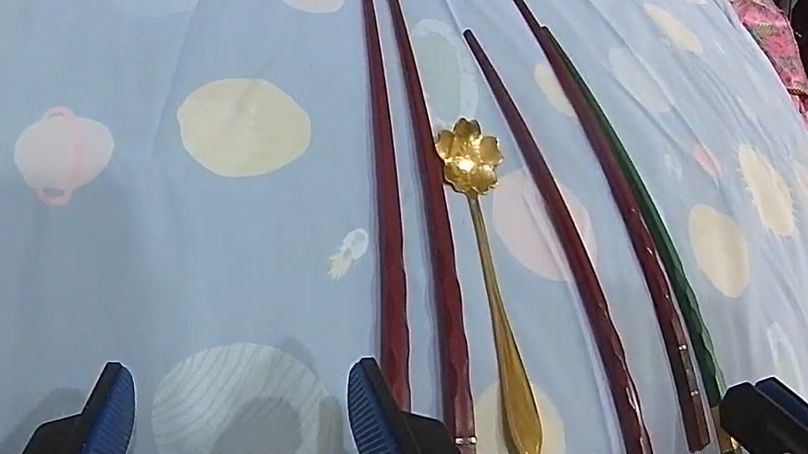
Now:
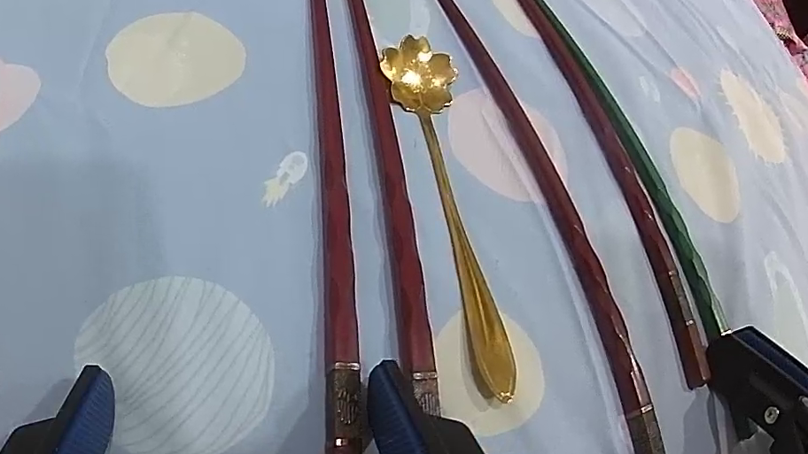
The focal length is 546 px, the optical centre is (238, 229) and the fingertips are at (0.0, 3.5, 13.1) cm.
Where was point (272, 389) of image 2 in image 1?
[334, 447]
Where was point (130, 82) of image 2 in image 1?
[202, 148]
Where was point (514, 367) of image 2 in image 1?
[540, 433]
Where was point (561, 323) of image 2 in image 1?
[583, 394]
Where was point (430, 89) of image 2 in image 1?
[479, 173]
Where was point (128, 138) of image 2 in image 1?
[201, 206]
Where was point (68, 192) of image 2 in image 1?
[143, 254]
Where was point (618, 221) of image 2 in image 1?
[638, 299]
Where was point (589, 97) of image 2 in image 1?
[618, 176]
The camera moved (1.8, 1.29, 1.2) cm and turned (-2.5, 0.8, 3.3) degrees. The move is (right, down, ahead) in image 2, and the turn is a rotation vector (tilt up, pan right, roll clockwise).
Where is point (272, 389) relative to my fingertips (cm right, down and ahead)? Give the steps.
In image 1: (334, 447)
Lens distortion: too large to triangulate
Estimated depth: about 12.5 cm
Right of the camera = (x - centre x) * depth / focal length = (272 - 238) * 12.5 / 546 = 0.8 cm
Down from the camera = (y - centre y) * depth / focal length = (389 - 229) * 12.5 / 546 = 3.7 cm
Offset = (right, down, depth) - fingertips = (0.8, 3.7, 12.5) - (0.0, 3.5, 13.1) = (0.8, 0.2, -0.6) cm
Between the fingers? yes
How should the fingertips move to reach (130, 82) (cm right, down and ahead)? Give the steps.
In image 1: (202, 148)
Lens distortion: small
Without the rotation = (202, 148) rotated by (2.5, -0.8, -3.3) degrees = (189, 126)
Parallax in x = 189 - 130 = 59 px
Pixels from centre = 189 - 238 = -49 px
Depth = (focal length * move right - pixels from centre * move ahead) / parallax = (546 * 1.8 - (-49) * 1.2) / 59 = (982.8 - (-58.8)) / 59 = 1041.6 / 59 = 17.7 cm
Right of the camera: about -3.6 cm
Down from the camera: about -4.9 cm
Offset = (right, down, depth) - fingertips = (-3.6, -4.9, 17.7) - (0.0, 3.5, 13.1) = (-3.6, -8.4, 4.6) cm
Between the fingers? no
